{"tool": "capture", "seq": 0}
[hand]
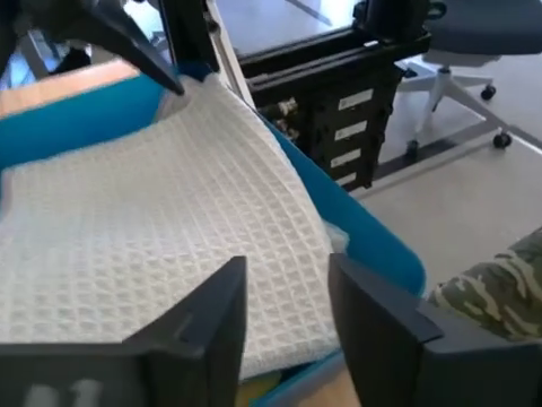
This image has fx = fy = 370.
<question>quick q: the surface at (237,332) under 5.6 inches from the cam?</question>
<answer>yes</answer>
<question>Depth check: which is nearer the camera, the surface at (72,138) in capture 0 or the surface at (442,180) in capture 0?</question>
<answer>surface at (72,138) in capture 0</answer>
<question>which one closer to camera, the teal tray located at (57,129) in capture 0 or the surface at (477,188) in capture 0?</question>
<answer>teal tray located at (57,129) in capture 0</answer>
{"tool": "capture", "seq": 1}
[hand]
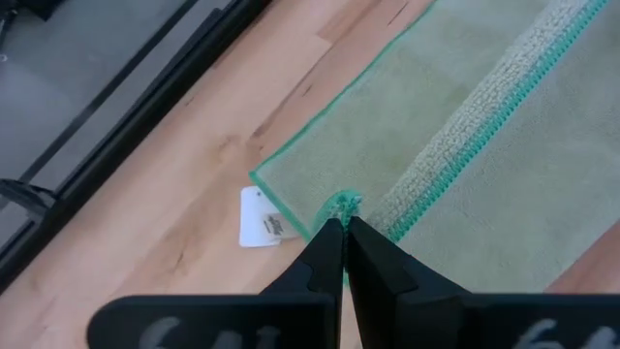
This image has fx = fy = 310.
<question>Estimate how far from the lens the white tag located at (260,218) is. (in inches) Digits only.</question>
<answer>9.9</answer>
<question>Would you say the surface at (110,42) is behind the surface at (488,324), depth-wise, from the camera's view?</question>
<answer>yes</answer>
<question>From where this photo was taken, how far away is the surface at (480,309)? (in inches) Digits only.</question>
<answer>1.4</answer>
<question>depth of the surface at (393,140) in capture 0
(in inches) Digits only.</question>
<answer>61.1</answer>
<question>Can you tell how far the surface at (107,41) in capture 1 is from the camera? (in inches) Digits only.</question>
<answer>66.9</answer>
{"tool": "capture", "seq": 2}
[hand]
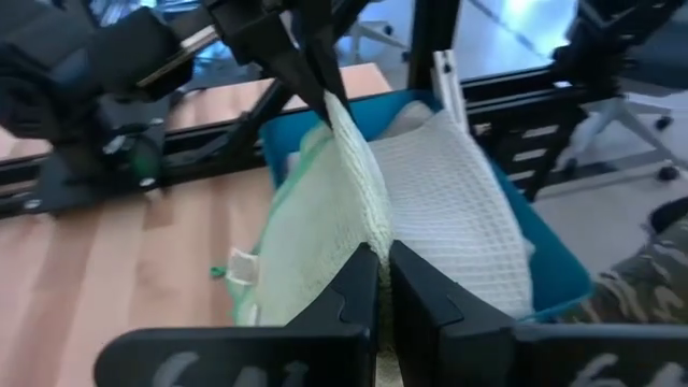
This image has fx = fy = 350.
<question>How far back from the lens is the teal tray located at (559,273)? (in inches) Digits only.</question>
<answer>10.0</answer>
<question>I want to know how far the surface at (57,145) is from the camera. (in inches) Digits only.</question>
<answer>12.9</answer>
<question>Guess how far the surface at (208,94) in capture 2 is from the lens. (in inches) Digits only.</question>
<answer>19.7</answer>
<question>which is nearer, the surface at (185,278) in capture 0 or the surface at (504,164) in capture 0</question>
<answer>surface at (185,278) in capture 0</answer>
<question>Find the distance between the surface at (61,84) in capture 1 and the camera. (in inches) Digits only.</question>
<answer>66.9</answer>
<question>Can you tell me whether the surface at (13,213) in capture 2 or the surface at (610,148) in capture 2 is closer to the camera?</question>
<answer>surface at (13,213) in capture 2</answer>
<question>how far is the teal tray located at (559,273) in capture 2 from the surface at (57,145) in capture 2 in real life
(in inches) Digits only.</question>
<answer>17.7</answer>
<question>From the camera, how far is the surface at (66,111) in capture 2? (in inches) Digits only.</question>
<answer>11.8</answer>
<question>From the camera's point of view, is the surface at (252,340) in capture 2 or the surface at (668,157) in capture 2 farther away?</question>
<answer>surface at (668,157) in capture 2</answer>
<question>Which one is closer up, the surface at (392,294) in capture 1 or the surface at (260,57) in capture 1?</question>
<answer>surface at (392,294) in capture 1</answer>
